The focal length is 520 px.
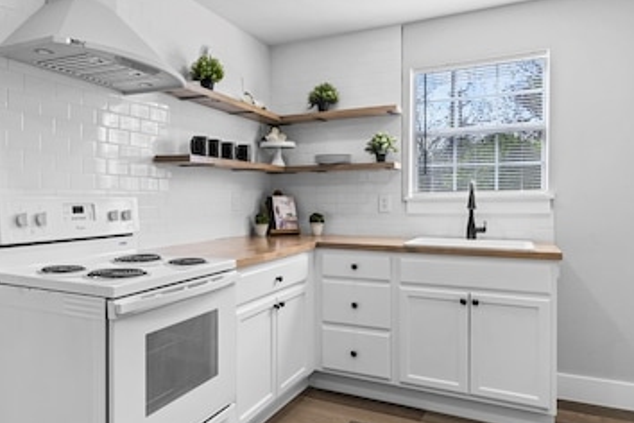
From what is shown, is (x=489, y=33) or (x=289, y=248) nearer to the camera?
(x=289, y=248)

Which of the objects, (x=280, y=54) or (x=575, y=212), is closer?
(x=575, y=212)

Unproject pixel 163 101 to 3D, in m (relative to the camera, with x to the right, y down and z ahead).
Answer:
(-0.89, -0.64, 2.89)

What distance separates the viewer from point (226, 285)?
2176 millimetres

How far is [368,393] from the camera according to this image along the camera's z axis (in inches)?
130

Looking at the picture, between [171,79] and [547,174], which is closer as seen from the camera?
[171,79]

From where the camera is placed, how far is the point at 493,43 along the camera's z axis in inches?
141

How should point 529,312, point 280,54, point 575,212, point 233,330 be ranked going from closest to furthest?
point 233,330
point 529,312
point 575,212
point 280,54

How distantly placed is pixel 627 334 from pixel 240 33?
306 cm

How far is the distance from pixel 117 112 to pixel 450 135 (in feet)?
7.46

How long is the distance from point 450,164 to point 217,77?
171cm

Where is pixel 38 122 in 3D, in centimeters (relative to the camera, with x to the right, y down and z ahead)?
(-118, -38, 204)

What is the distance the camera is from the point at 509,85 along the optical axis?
3612 mm

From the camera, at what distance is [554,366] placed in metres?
2.88

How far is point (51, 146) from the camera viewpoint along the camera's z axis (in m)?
2.10

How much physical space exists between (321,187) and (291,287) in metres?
1.23

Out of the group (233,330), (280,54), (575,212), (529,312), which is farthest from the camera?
(280,54)

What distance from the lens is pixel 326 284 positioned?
329cm

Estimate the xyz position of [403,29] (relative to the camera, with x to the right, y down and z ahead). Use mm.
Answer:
(580, -1281, 3776)

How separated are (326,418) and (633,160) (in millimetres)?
2277

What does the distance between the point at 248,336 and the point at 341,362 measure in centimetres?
93

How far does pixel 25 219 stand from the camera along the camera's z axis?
1.85 meters

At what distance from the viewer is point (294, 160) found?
13.6ft
